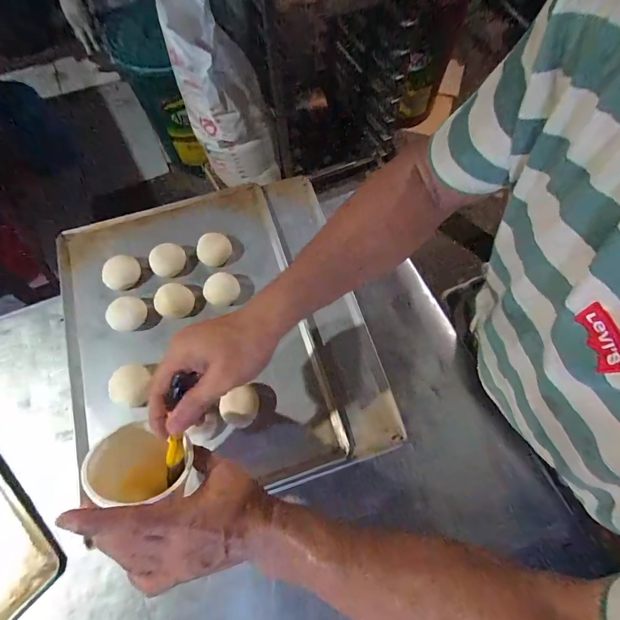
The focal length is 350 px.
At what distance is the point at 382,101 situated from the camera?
1.40 meters

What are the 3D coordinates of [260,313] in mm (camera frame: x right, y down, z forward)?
(-47, 4, 334)

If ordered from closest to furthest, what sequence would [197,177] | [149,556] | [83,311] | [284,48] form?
1. [149,556]
2. [83,311]
3. [284,48]
4. [197,177]

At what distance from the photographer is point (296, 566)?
0.984 ft

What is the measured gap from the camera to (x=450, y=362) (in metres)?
0.48

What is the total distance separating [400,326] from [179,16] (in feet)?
3.38

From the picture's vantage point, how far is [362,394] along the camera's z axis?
0.47 meters

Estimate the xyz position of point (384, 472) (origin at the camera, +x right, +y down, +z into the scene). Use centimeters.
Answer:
(9.4, 20.5, 44.1)

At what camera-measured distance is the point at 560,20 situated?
210 millimetres

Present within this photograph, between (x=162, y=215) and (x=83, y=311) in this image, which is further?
(x=162, y=215)

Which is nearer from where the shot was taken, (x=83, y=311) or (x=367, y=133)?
(x=83, y=311)

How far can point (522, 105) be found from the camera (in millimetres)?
247

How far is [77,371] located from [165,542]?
0.31 meters

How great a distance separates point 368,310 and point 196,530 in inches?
13.57

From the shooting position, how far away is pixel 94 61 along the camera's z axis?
6.614ft

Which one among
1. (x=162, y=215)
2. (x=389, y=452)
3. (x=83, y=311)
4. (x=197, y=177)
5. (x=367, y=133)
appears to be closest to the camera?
(x=389, y=452)

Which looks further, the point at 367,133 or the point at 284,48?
the point at 367,133

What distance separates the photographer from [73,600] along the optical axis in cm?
38.9

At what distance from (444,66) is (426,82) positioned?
101 millimetres

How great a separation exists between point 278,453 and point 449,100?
1.72 meters

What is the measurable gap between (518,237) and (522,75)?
0.12 m

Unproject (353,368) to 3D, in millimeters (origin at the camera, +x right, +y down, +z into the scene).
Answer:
(61, 82, 491)

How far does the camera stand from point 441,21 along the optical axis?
1.20 meters
